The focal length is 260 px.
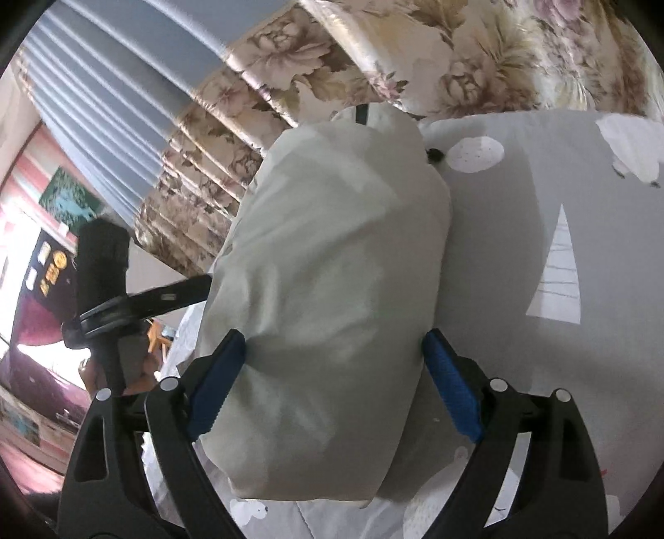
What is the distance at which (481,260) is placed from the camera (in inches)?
5.91

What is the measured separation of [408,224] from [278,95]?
35.3 cm

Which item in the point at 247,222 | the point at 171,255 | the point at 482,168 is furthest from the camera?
the point at 171,255

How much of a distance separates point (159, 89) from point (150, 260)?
3.865 ft

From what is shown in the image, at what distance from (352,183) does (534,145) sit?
0.18 metres

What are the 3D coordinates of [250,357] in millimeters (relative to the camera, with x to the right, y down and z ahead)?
(-40, 45, 116)

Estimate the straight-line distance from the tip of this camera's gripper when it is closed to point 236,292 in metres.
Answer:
0.06

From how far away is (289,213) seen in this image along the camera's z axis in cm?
14.3

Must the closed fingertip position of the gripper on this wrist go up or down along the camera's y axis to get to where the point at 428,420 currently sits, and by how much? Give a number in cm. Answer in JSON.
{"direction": "down", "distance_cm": 5.1}

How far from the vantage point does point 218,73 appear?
0.36 meters

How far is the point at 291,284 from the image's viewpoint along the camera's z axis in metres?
0.12

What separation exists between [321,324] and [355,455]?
0.218ft

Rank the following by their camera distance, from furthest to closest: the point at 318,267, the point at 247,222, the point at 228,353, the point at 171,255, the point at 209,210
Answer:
the point at 171,255
the point at 209,210
the point at 247,222
the point at 318,267
the point at 228,353

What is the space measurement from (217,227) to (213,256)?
272 mm

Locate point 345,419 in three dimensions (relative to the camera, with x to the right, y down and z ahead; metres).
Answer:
(0.006, 0.067, 0.097)

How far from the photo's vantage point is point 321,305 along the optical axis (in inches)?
4.59

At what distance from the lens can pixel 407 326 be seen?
0.378 feet

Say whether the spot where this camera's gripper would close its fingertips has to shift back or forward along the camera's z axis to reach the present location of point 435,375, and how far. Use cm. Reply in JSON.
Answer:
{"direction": "back", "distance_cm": 3.2}

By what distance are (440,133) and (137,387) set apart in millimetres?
408

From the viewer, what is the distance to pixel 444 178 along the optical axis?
20.8 cm

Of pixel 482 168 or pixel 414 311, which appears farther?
pixel 482 168

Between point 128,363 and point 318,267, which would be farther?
point 128,363

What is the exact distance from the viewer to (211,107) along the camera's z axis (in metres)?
0.40

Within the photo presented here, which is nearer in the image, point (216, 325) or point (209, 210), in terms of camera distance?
point (216, 325)

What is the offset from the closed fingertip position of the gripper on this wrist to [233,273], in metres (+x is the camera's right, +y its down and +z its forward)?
(-0.057, -0.032, 0.011)

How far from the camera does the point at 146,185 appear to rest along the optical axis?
1.07 metres

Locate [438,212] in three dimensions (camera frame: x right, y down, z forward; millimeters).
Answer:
(67, -33, 150)
